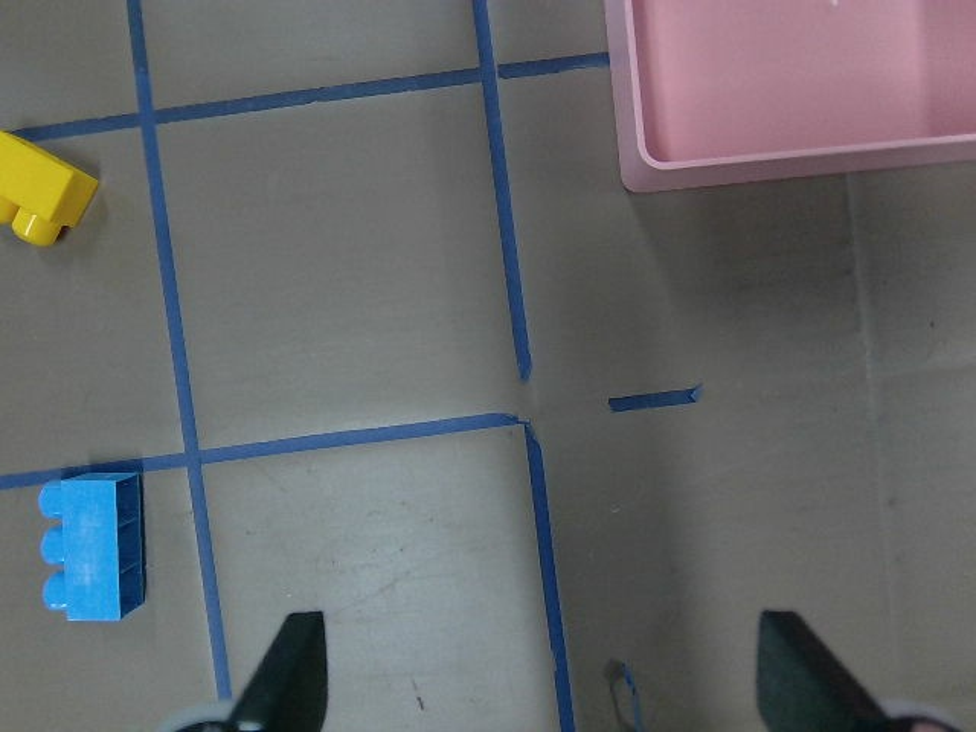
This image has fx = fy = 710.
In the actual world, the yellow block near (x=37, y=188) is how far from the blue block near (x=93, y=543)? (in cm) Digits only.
23.9
